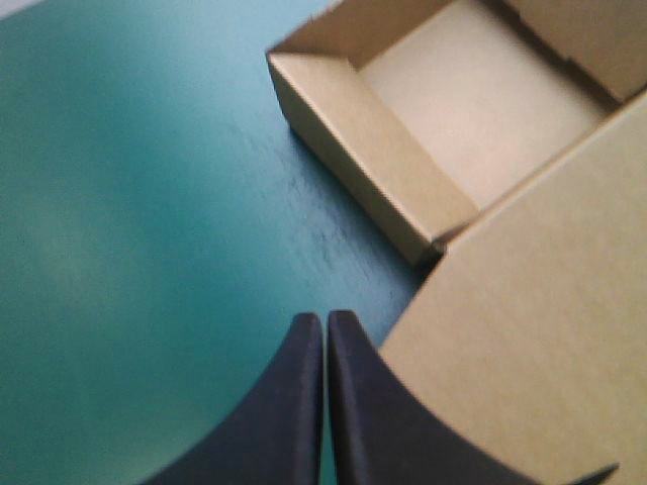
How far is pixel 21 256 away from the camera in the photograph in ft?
1.38

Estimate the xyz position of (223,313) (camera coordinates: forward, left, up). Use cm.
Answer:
(39.1, 7.5, -7.5)

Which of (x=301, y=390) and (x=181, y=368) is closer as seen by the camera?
(x=301, y=390)

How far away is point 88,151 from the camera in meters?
0.44

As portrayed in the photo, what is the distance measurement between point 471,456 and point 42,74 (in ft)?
1.69

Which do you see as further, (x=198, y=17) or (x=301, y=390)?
(x=198, y=17)

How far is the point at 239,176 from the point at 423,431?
36.7 centimetres

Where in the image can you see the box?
(526, 333)

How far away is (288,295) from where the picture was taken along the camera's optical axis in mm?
390

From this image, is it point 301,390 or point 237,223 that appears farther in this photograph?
point 237,223

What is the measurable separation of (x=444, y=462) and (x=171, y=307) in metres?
0.36

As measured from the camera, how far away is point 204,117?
0.44 m

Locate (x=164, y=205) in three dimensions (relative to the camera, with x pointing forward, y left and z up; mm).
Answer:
(421, 130, 10)

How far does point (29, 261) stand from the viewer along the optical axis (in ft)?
1.37

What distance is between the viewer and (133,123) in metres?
0.44

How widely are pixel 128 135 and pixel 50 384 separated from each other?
0.21 meters

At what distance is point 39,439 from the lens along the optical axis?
379 millimetres

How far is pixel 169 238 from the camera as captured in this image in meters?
0.41
